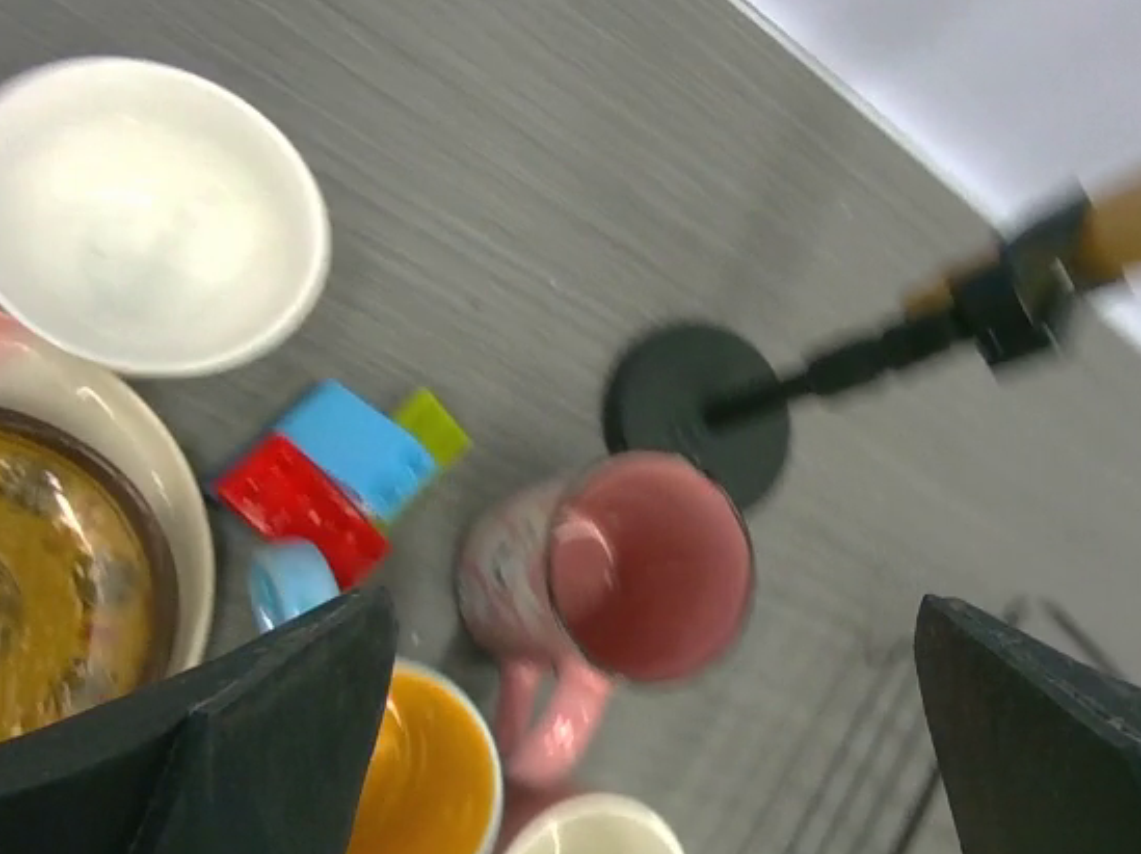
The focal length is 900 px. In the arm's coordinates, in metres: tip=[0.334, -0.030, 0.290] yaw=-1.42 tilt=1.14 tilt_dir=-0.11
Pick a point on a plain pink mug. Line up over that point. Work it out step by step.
Plain pink mug: at (609, 557)
Spot straight below the gripper: (338, 650)
Offset right in the image ≈ 0.121 m
Offset up in the image ≈ 0.046 m
Image right, in the arm's axes = (cos(yaw), sin(yaw)) = (cos(-1.42), sin(-1.42)) = (0.150, -0.989)
Image up, in the arm's axes = (-sin(yaw), cos(yaw)) = (0.989, 0.150)
Move = offset right · image right + offset up · image up = 0.121 · (0.150, -0.989) + 0.046 · (0.989, 0.150) = (0.064, -0.113) m
New position = tip + move = (0.334, -0.030) + (0.064, -0.113) = (0.398, -0.143) m
Distance to move = √(0.064² + (-0.113)²) = 0.130 m
Already lined up (within 0.02 m)? 0.130 ≥ 0.02, so no
